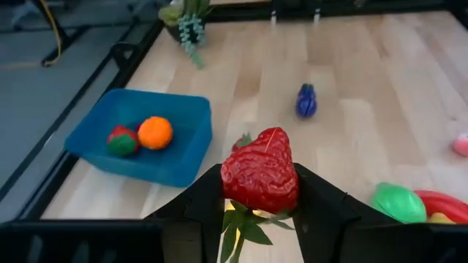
grip width for the red strawberry near (259, 174) (centimetres): 2.7
the red strawberry near (259, 174) z distance from camera (centimetres): 8.7
